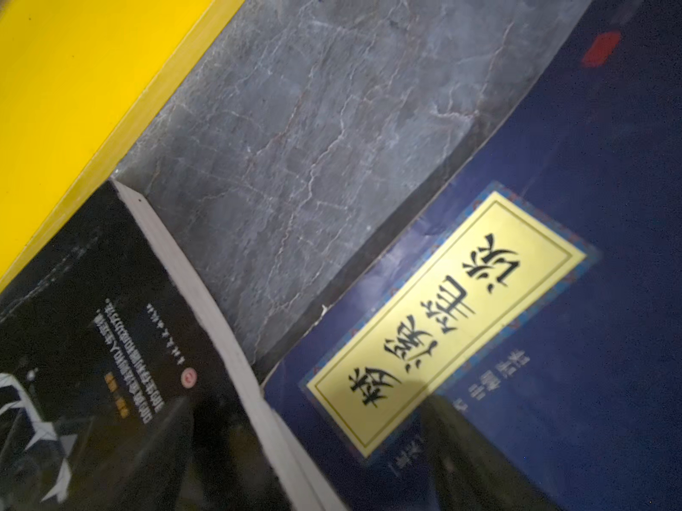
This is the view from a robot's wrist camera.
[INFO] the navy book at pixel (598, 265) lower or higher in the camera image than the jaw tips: higher
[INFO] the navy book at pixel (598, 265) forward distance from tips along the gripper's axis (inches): 0.4
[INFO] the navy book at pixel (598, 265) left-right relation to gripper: right
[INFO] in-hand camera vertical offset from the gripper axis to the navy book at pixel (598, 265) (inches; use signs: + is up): 1.8
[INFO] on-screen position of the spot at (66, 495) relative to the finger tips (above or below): below
